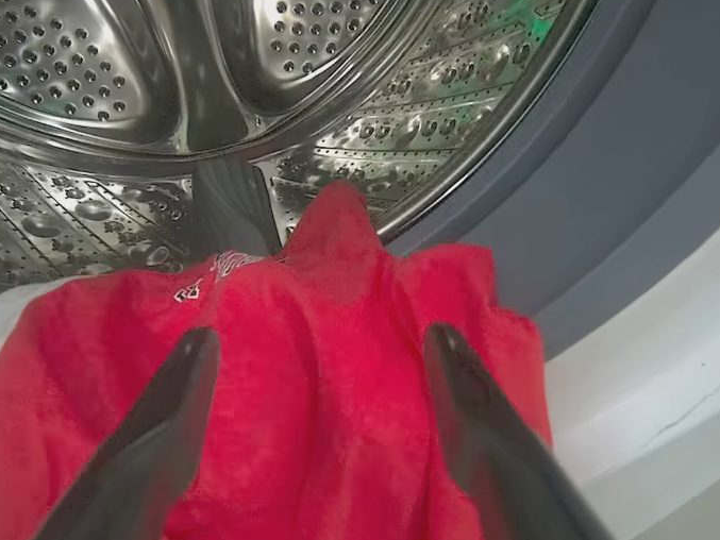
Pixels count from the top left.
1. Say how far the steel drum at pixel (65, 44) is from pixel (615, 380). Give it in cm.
45.8 cm.
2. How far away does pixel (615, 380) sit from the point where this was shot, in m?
0.219 m.
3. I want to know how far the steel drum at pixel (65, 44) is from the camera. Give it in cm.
41.0 cm.
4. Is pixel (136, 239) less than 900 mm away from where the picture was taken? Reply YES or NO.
YES.
